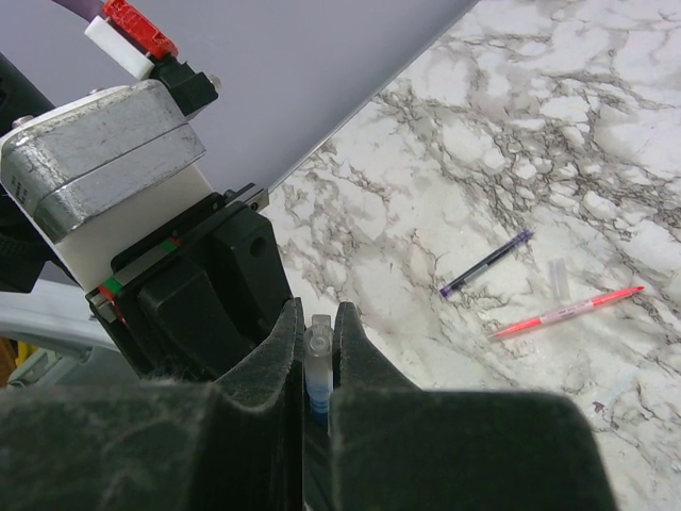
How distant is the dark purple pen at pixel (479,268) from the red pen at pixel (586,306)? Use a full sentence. Measured point to point, the red pen at pixel (586,306) and the dark purple pen at pixel (479,268) are 11 cm apart.
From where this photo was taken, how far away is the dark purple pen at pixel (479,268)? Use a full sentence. The photo places the dark purple pen at pixel (479,268) at a depth of 45 cm.
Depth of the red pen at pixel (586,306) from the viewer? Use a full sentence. From where the picture was taken, the red pen at pixel (586,306) is about 39 cm away.
